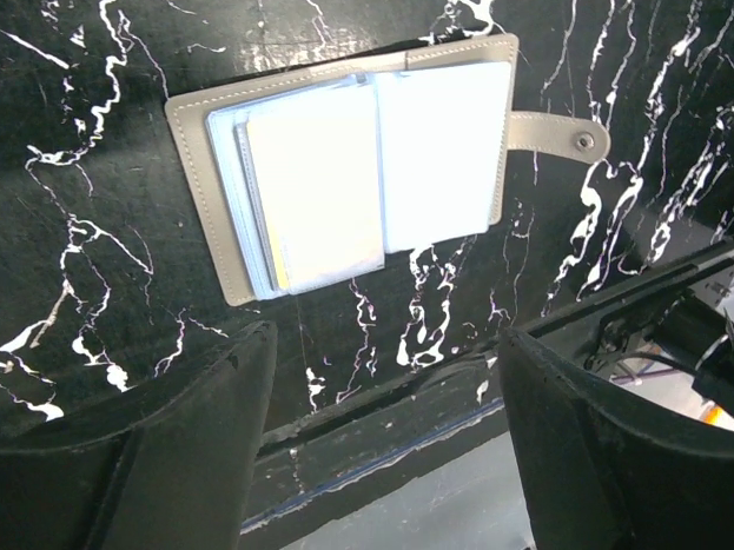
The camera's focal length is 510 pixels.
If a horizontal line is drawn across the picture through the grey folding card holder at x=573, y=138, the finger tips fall below it.
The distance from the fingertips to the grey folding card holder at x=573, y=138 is 178 mm.
